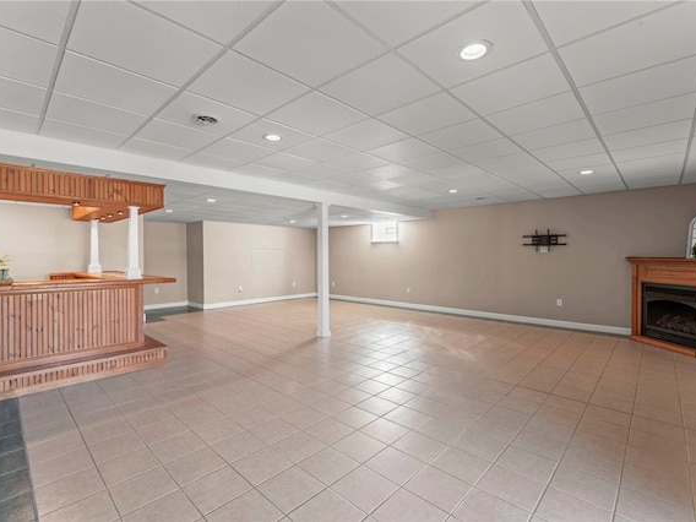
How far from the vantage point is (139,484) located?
215cm

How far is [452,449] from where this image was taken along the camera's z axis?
8.50ft

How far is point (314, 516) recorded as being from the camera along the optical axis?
6.21 feet

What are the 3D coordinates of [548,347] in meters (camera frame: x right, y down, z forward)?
(3.07, 1.33, 5.41)

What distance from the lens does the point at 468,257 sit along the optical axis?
8213mm

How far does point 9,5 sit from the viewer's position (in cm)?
153

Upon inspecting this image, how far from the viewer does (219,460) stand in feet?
7.94

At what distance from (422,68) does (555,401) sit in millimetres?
3278

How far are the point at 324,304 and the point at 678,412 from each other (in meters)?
4.57

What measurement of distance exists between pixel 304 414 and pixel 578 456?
213 cm

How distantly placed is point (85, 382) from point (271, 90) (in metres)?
3.91

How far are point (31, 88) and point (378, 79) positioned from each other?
2.31 meters

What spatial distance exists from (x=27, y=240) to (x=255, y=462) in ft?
20.1

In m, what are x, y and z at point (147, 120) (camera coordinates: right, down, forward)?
(-1.66, -1.16, 2.84)

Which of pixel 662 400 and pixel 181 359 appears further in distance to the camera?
pixel 181 359

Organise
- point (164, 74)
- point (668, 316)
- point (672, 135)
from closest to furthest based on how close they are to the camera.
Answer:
point (164, 74) → point (672, 135) → point (668, 316)

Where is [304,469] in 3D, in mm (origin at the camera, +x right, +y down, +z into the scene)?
(-294, 1399, 2318)

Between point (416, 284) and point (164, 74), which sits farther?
point (416, 284)

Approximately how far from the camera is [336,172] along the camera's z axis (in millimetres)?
4615

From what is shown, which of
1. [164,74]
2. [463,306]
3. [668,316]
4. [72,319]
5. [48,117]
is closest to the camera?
[164,74]

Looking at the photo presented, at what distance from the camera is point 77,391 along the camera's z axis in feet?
12.0

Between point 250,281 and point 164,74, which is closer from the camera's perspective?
point 164,74

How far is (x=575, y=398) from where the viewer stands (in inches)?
138
